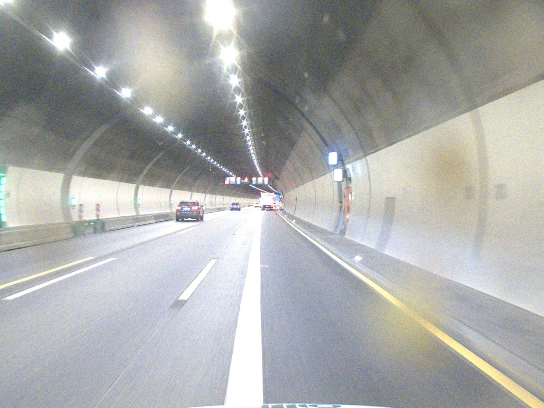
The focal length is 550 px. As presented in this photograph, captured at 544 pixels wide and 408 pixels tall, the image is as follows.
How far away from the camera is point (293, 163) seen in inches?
1898

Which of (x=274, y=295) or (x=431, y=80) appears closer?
(x=274, y=295)

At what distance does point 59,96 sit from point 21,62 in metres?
5.41

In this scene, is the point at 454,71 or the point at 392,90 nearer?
the point at 454,71

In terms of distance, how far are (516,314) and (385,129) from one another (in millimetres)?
8873

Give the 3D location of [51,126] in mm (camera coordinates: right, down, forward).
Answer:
(-11880, -3956, 29478)

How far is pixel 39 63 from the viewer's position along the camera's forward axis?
2289 centimetres

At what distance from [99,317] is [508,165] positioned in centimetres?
655

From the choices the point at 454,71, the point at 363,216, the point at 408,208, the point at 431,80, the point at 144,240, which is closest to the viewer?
the point at 454,71

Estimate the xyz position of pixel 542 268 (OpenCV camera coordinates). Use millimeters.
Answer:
(3643, 822, 7428)

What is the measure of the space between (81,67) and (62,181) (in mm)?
11822

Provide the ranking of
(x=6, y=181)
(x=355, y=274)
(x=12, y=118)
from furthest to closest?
1. (x=6, y=181)
2. (x=12, y=118)
3. (x=355, y=274)

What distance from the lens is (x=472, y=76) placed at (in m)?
9.35

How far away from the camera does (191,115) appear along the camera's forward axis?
43855mm

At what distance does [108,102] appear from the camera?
32.4 metres

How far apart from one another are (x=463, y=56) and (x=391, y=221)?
741 cm

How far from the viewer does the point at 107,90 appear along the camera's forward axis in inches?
1190

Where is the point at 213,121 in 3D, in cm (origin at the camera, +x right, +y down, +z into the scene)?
(-513, -687, 4802)

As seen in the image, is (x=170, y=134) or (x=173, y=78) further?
(x=170, y=134)

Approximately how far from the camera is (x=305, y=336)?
6307mm

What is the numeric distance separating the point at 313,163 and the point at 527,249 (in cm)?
2753

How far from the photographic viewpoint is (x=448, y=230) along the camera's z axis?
1136 cm

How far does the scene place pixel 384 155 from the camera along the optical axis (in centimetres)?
1687
